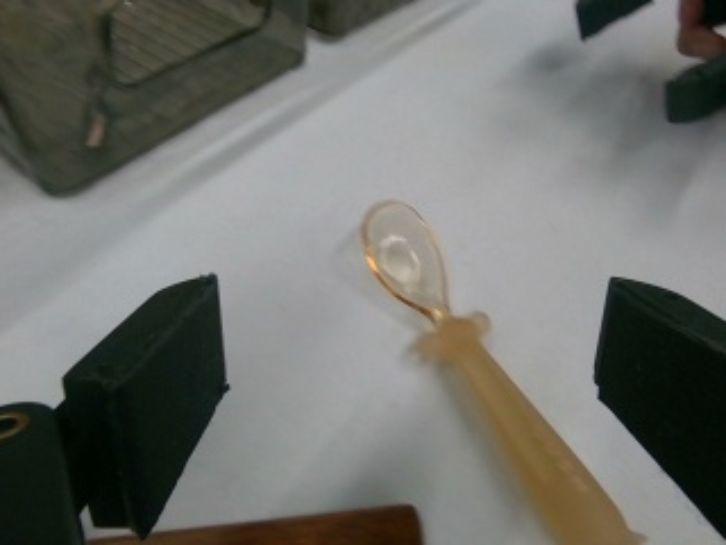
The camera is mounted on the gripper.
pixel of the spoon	(477, 364)
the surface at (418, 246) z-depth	197 mm
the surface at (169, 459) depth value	74 mm
